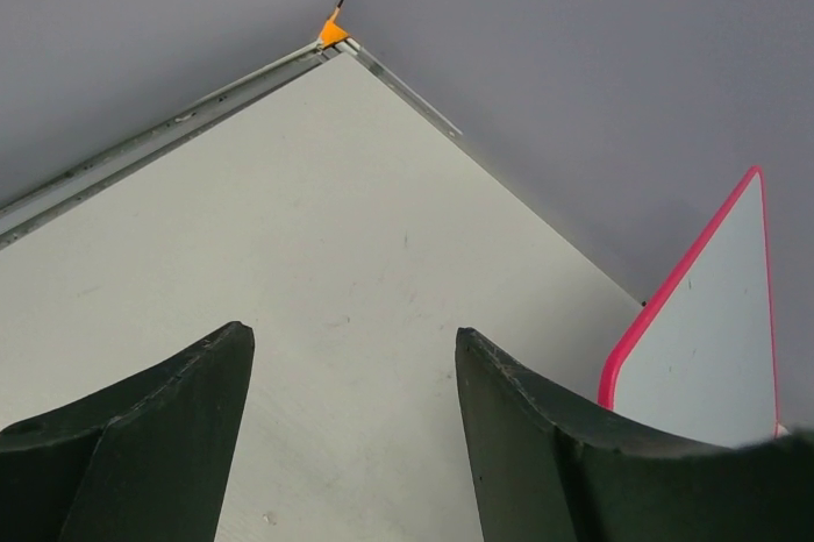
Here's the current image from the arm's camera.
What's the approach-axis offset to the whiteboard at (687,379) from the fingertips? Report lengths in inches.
2.5
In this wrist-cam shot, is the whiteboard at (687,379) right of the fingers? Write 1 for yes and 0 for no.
1
